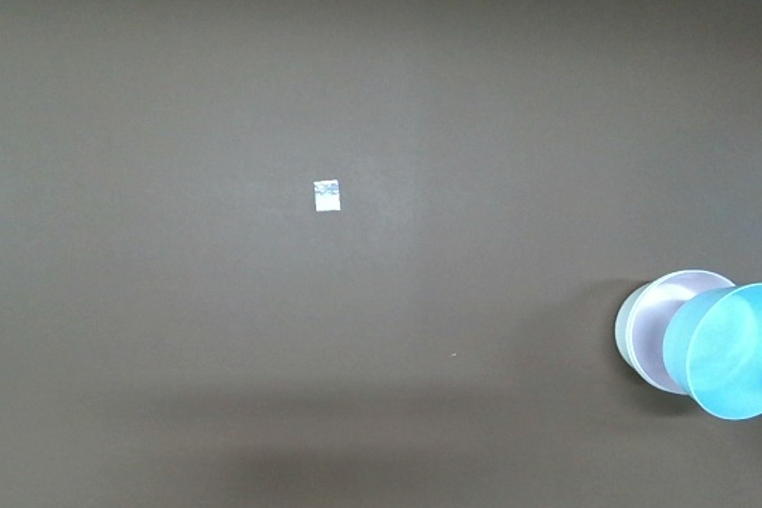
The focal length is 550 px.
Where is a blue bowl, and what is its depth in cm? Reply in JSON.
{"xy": [721, 333], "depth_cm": 46.2}
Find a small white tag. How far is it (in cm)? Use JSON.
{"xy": [326, 188], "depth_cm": 54.9}
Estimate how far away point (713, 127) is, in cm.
54.3
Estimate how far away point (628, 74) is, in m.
0.54
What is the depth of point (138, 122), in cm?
54.3
